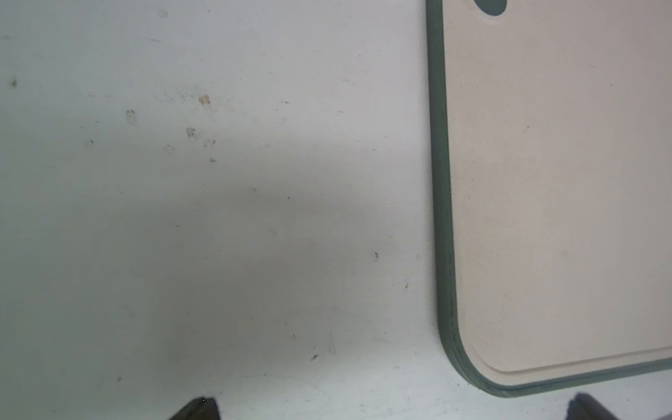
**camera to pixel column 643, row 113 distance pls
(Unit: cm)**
about 21.8 cm

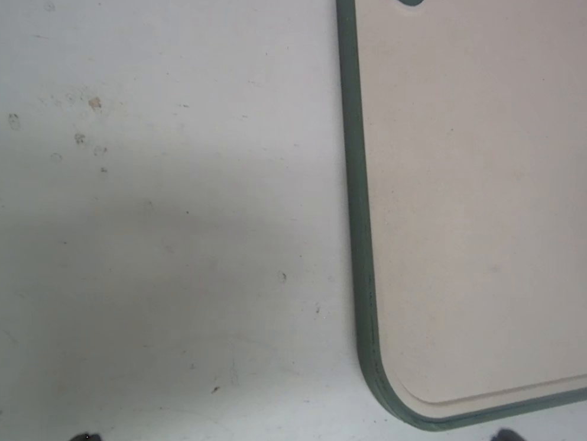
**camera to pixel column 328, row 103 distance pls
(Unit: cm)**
about 18.7 cm

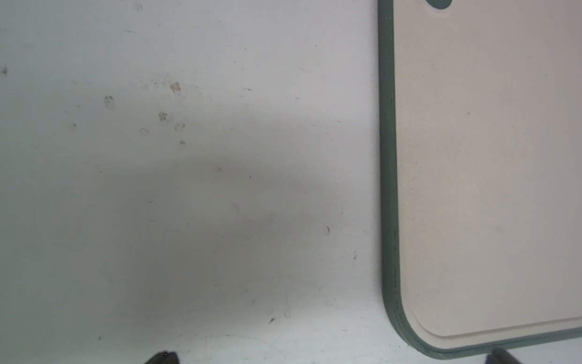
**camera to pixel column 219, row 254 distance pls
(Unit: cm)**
about 15.1 cm

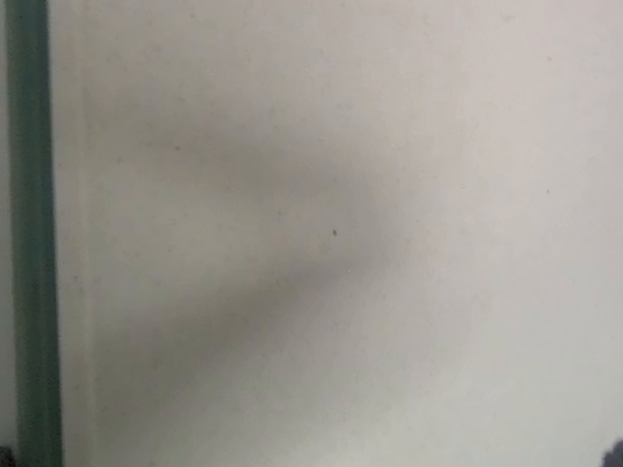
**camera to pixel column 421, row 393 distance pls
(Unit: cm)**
about 13.7 cm

